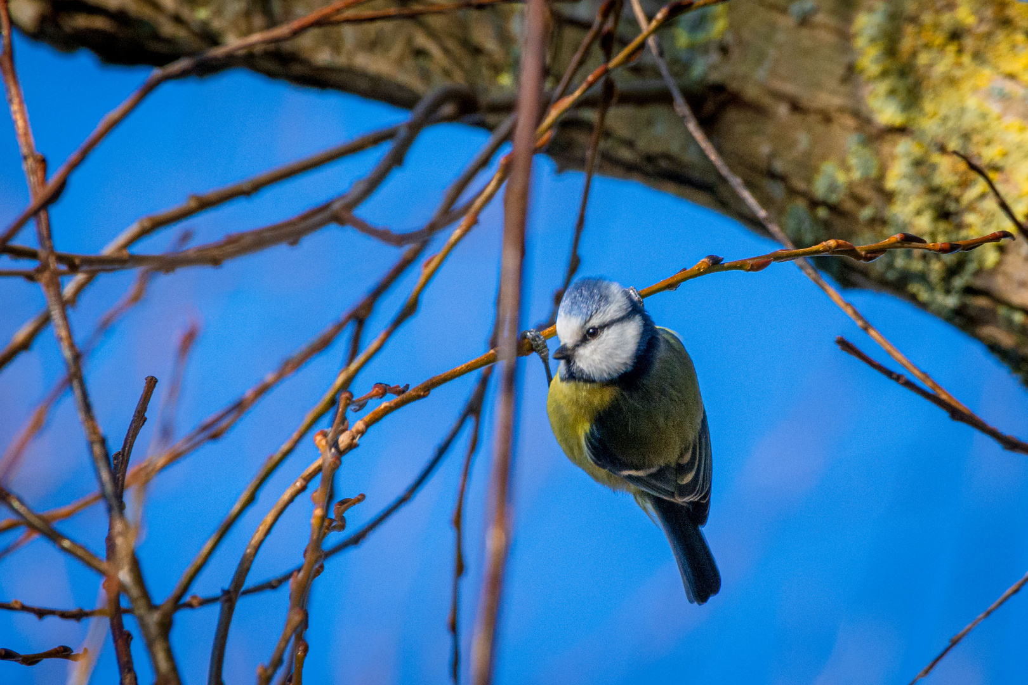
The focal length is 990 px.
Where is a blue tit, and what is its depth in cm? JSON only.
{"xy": [635, 417], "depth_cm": 31.8}
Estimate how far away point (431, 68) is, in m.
0.354
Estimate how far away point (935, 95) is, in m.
0.306
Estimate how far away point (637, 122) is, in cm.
35.0
